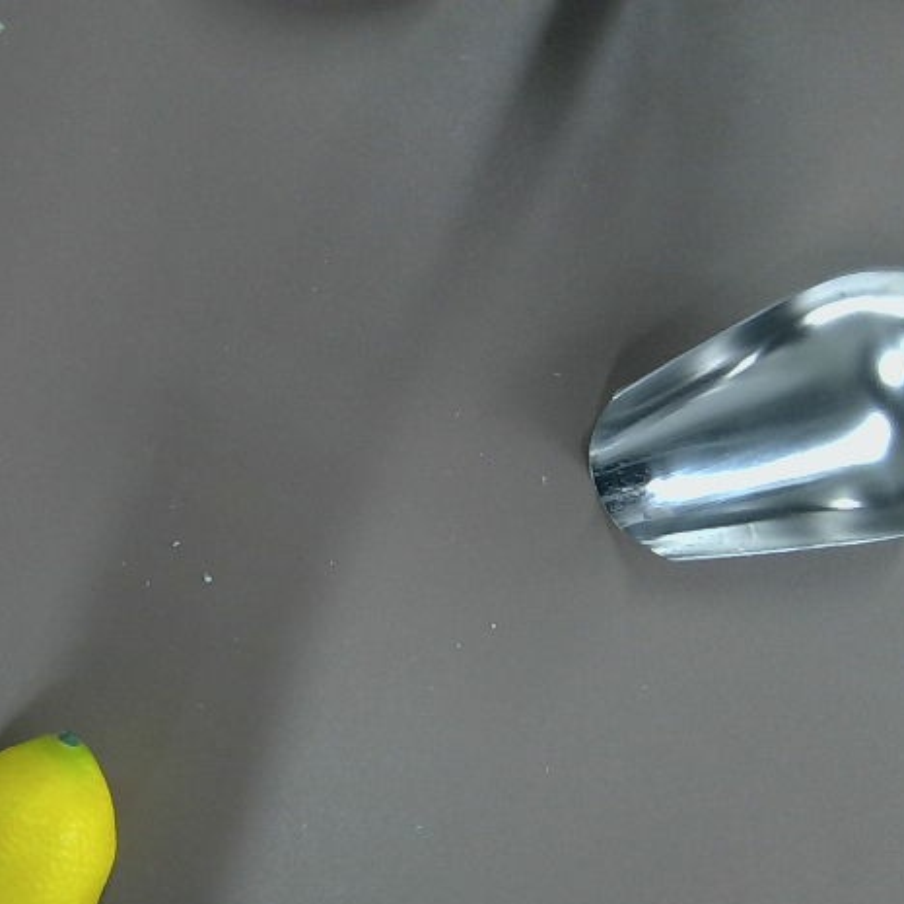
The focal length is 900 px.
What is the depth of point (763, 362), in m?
0.344
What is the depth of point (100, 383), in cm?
37.2
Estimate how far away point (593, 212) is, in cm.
36.5
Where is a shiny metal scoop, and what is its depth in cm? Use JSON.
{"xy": [803, 428], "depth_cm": 34.2}
